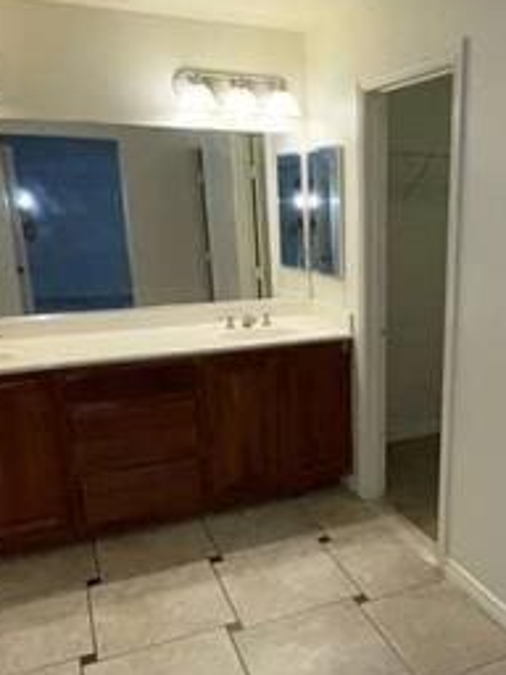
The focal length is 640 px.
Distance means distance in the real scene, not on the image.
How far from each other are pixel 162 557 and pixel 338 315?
1.51 meters

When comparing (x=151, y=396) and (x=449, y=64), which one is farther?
(x=151, y=396)

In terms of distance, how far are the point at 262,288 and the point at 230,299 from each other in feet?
0.65

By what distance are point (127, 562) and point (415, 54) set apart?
97.9 inches

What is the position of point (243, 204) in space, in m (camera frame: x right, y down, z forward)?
(-0.02, -0.73, 3.71)

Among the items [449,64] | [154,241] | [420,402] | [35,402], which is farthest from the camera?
[420,402]

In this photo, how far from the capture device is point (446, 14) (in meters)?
2.37

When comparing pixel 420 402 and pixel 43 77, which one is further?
pixel 420 402

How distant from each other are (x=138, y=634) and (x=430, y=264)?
9.42ft

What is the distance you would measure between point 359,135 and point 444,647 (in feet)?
7.32

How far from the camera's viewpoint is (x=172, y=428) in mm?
3124

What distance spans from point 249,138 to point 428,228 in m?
1.31

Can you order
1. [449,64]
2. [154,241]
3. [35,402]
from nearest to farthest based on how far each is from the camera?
[449,64] → [35,402] → [154,241]

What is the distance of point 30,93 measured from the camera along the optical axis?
3.31 meters

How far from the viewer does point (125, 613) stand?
8.51 ft

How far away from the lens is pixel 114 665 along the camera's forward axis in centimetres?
230

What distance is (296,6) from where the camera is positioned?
10.7 ft

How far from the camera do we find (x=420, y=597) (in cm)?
250

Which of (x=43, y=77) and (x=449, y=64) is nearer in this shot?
(x=449, y=64)

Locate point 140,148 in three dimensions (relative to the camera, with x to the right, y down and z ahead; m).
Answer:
(-0.53, -0.94, 3.49)

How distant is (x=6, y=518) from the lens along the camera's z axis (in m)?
2.98

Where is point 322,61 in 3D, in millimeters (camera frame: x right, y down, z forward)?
(391, -1418, 3431)

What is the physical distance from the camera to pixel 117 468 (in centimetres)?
308
